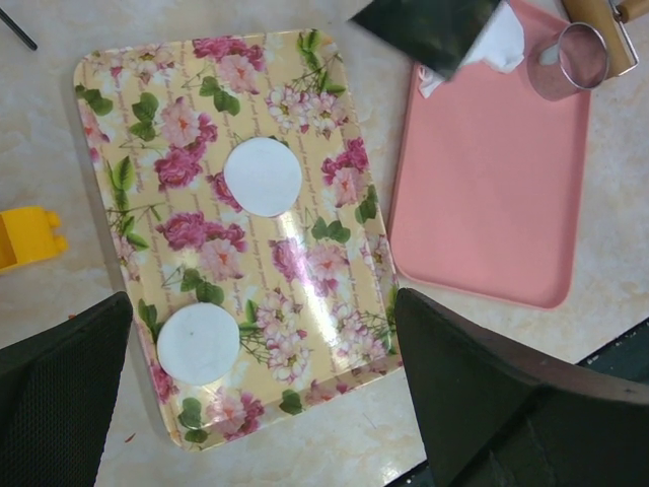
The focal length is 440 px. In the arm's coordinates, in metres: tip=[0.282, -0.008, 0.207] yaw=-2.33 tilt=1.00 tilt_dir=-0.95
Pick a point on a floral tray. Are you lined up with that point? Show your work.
Floral tray: at (178, 98)
Where the gripper would land, going straight down: (194, 293)
Error right in the image: about -0.016 m
Error up in the image: about 0.149 m
Image right, in the arm's axes = (cos(yaw), sin(yaw)) = (cos(-2.33), sin(-2.33)) = (-0.688, -0.725)
Image up, in the arm's axes = (-sin(yaw), cos(yaw)) = (0.725, -0.688)
Move = error right * image right + error up * image up = -0.016 * (-0.688, -0.725) + 0.149 * (0.725, -0.688) = (0.119, -0.091) m
Target = tip + move = (0.282, -0.008) + (0.119, -0.091) = (0.401, -0.099) m
Length of the move = sqrt(0.119^2 + (-0.091)^2) = 0.150 m
Lined up (within 0.02 m)? 0.150 >= 0.02, so no
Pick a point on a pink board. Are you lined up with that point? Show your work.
Pink board: at (487, 202)
Where the gripper would land, going straight down: (194, 293)
Error right in the image: about 0.286 m
Error up in the image: about 0.089 m
Image right, in the arm's axes = (cos(yaw), sin(yaw)) = (cos(-2.33), sin(-2.33)) = (-0.688, -0.725)
Image up, in the arm's axes = (-sin(yaw), cos(yaw)) = (0.725, -0.688)
Move = error right * image right + error up * image up = 0.286 * (-0.688, -0.725) + 0.089 * (0.725, -0.688) = (-0.132, -0.269) m
Target = tip + move = (0.282, -0.008) + (-0.132, -0.269) = (0.150, -0.277) m
Length of the move = sqrt((-0.132)^2 + (-0.269)^2) = 0.300 m
Lined up (within 0.02 m)? 0.300 >= 0.02, so no
